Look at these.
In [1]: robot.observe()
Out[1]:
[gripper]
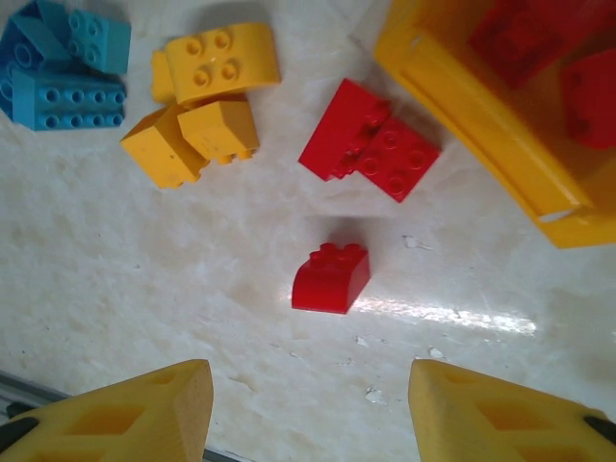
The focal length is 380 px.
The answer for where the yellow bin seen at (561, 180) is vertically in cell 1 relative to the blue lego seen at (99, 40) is down.
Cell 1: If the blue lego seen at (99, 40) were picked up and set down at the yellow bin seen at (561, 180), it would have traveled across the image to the right.
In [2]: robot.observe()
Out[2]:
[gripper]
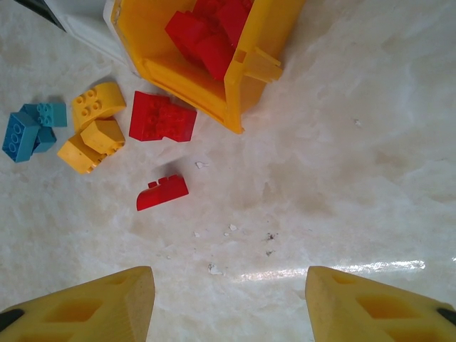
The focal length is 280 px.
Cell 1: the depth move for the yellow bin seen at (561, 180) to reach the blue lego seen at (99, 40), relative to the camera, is farther
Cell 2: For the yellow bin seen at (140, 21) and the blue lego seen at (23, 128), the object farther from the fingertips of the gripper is the blue lego.
